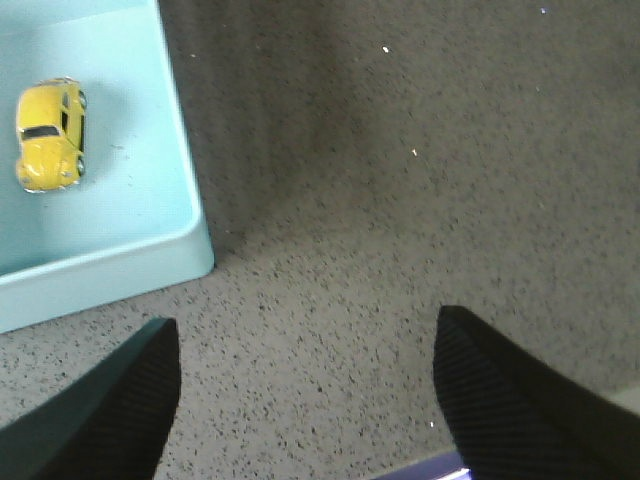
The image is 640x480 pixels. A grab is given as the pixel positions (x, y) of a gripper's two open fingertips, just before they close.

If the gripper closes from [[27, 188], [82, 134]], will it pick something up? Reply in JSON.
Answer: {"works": false, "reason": "too_narrow"}

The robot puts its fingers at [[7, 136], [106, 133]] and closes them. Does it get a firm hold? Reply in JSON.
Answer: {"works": true}

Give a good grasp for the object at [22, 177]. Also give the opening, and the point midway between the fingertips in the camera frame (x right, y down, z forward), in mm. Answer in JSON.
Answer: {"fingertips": [[18, 142], [97, 131]], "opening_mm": 65, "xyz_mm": [-222, -68, 417]}

